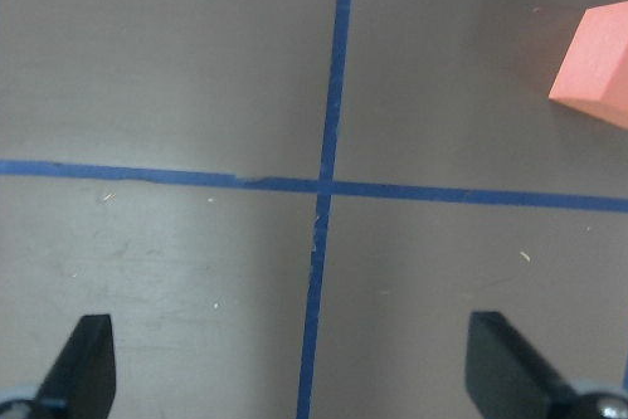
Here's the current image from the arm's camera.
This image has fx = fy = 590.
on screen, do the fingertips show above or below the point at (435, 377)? Above.
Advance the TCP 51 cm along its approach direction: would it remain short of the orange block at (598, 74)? No.
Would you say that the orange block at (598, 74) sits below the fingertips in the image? No.
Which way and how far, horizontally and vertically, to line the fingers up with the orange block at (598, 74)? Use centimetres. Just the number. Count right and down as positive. (+19.7, -6.2)
